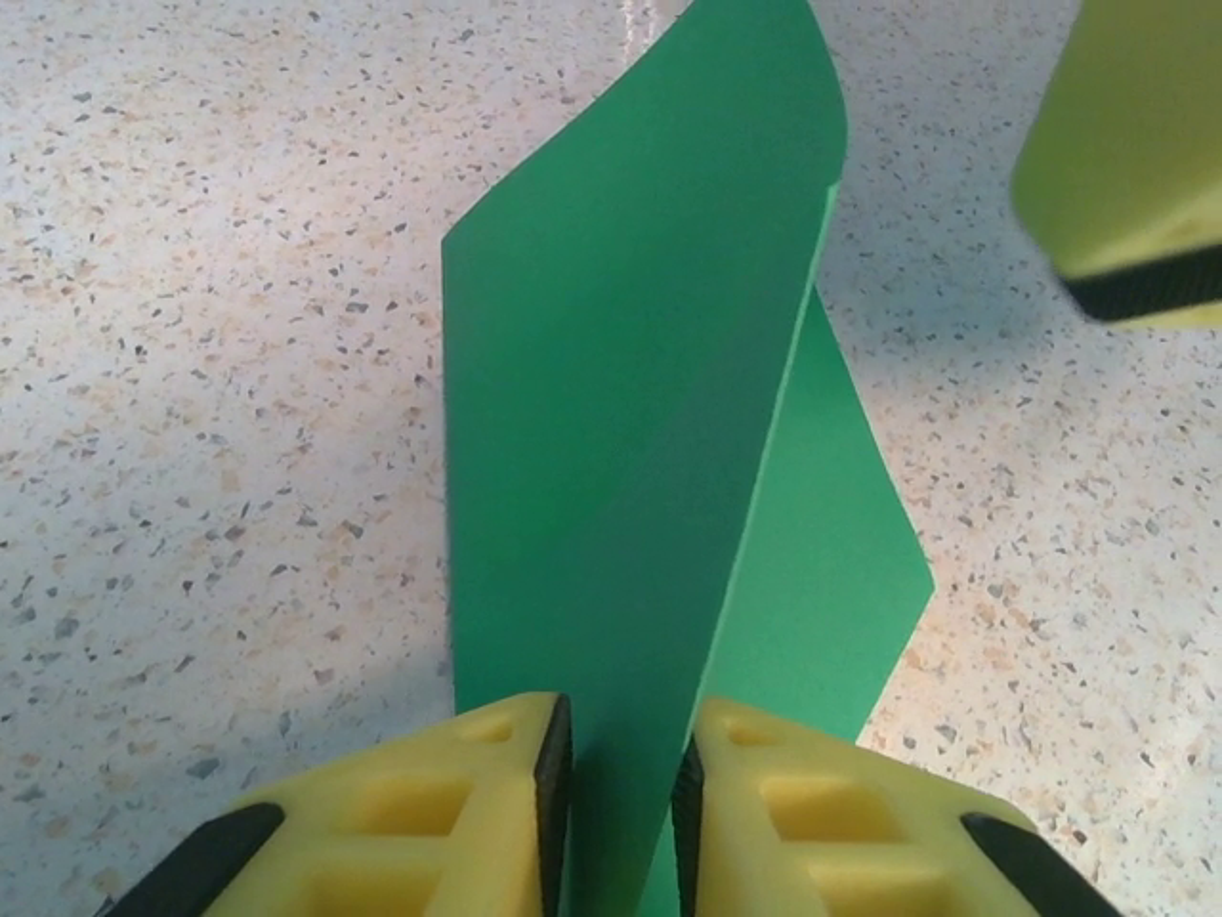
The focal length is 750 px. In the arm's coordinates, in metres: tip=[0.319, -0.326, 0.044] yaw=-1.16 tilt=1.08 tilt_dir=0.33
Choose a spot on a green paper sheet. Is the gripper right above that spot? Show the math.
Green paper sheet: at (680, 526)
Spot straight below the gripper: (621, 730)
Error right in the image ≈ 0.006 m
Error up in the image ≈ 0.020 m
Image right, in the arm's axes = (cos(yaw), sin(yaw)) = (cos(-1.16), sin(-1.16)) = (0.399, -0.917)
Image up, in the arm's axes = (-sin(yaw), cos(yaw)) = (0.917, 0.399)
Move = error right × image right + error up × image up = 0.006 × (0.399, -0.917) + 0.020 × (0.917, 0.399) = (0.021, 0.002) m
New position = tip + move = (0.319, -0.326) + (0.021, 0.002) = (0.340, -0.324) m
Distance to move = √(0.021² + 0.002²) = 0.021 m
Lined up (within 0.02 m)? 0.021 ≥ 0.02, so no
